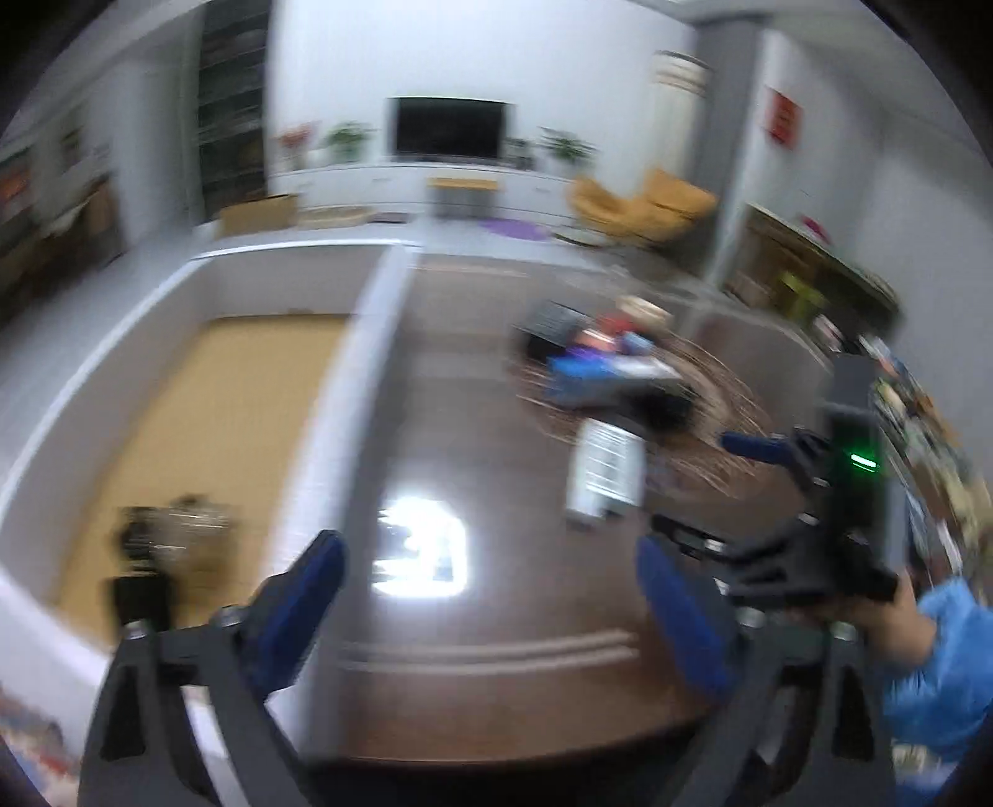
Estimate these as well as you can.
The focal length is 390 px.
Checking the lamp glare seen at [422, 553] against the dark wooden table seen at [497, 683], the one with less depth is the dark wooden table.
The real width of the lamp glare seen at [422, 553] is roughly 6.2 cm.
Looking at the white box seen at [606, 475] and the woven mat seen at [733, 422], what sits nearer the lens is the white box.
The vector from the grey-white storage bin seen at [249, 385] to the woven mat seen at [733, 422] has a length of 55.5 cm.
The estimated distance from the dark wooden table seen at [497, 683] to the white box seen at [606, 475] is 18.2 cm.
